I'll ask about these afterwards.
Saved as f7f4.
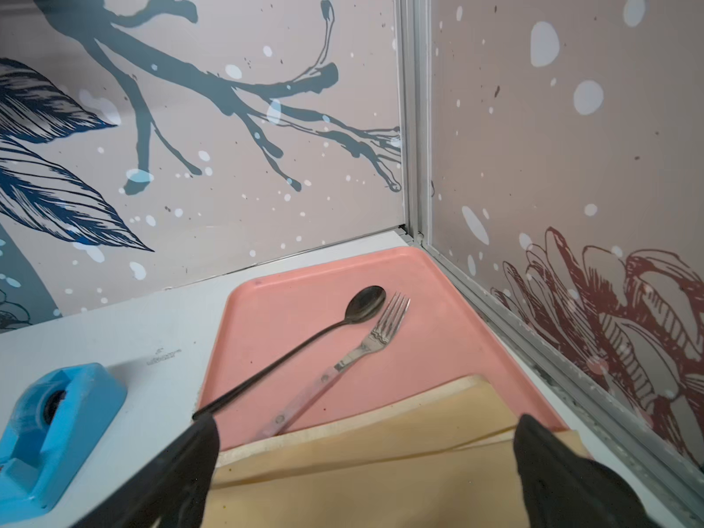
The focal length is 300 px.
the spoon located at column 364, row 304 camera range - 0.342 m
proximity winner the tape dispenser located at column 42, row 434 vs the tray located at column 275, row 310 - The tape dispenser
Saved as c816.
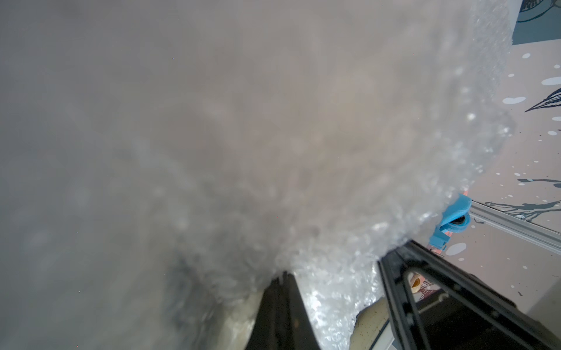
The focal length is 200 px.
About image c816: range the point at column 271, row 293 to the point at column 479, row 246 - 0.888 m
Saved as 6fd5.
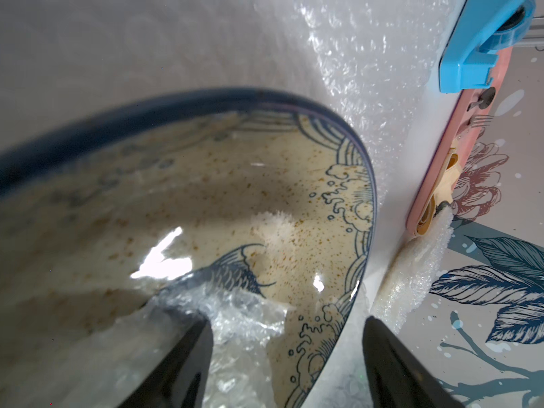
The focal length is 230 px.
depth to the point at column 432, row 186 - 0.316 m
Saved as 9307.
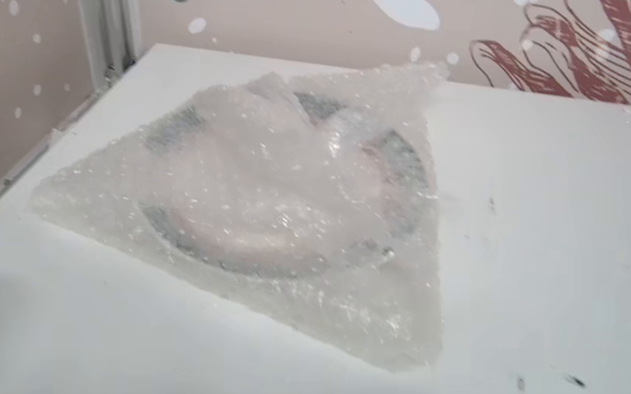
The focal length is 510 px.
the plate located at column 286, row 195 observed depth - 0.328 m
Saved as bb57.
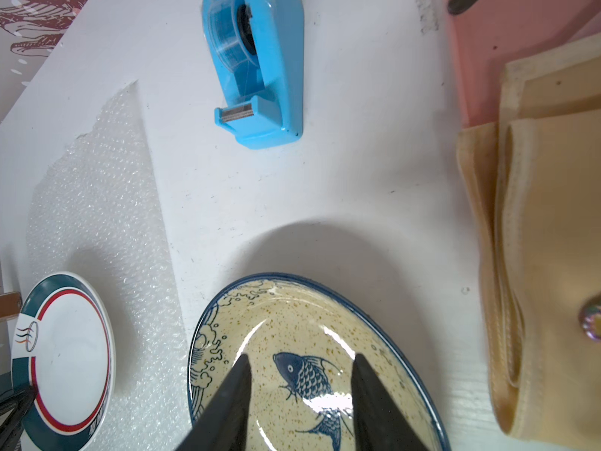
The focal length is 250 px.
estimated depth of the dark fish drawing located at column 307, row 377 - 0.179 m
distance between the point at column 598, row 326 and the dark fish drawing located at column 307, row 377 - 0.152 m
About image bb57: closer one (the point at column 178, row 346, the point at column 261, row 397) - The point at column 261, row 397
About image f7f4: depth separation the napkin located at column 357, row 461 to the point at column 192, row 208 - 0.259 m
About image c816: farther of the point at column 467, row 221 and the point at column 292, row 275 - The point at column 467, row 221
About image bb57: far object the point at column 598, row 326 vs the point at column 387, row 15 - The point at column 387, row 15
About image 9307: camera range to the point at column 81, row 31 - 0.436 m
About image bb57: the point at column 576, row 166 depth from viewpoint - 0.102 m
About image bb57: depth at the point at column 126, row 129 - 0.282 m
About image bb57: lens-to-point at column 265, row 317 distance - 0.189 m
